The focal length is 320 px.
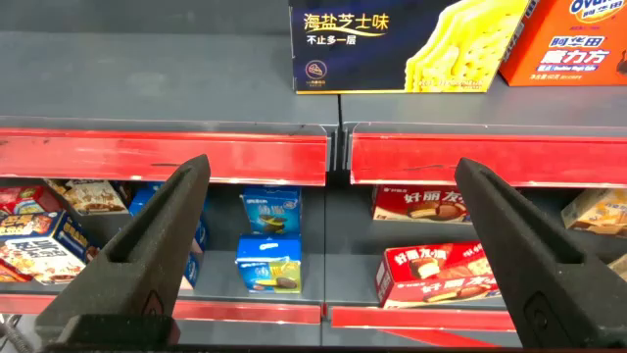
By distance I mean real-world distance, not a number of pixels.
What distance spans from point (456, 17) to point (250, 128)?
0.556 feet

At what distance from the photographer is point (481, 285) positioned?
506mm

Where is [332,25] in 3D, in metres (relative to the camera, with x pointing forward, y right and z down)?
(0.227, 0.016, -0.107)

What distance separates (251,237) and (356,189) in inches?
10.85

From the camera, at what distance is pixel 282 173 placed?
0.260m

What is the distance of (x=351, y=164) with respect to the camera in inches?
10.00

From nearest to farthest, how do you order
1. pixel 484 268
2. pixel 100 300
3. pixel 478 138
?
1. pixel 100 300
2. pixel 478 138
3. pixel 484 268

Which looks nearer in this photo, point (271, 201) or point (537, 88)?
point (537, 88)

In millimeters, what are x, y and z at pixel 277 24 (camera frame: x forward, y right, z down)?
(341, -35, -161)

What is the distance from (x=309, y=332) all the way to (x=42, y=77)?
54.3cm

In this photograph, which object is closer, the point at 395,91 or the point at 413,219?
the point at 395,91

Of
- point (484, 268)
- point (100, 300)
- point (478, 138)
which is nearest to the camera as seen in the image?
point (100, 300)

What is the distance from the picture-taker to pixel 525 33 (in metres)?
0.250

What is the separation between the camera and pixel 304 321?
57.5 centimetres

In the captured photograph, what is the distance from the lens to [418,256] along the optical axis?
19.51 inches

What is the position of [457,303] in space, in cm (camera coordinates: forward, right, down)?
(54.5, 25.1, 21.9)

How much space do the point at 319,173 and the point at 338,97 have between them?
67mm

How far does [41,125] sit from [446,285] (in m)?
0.530

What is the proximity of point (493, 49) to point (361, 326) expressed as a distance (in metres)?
0.492

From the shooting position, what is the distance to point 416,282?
1.566ft

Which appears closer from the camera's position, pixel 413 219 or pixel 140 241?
pixel 140 241

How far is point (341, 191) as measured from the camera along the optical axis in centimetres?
69.2

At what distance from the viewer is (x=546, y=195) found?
672 mm
